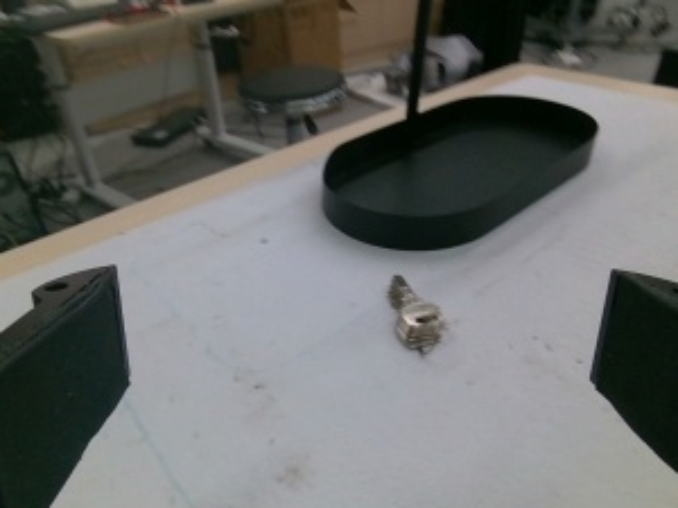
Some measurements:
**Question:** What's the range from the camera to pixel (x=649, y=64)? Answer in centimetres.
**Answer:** 302.7 cm.

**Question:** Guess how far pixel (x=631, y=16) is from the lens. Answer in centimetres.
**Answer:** 360.9 cm.

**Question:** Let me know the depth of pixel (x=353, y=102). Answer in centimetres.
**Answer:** 253.4 cm.

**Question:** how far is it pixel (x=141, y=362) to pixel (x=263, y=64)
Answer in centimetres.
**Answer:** 221.7 cm.

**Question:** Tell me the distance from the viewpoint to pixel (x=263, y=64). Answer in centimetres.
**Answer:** 227.1 cm.

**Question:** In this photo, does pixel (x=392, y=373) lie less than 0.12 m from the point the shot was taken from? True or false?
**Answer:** False.

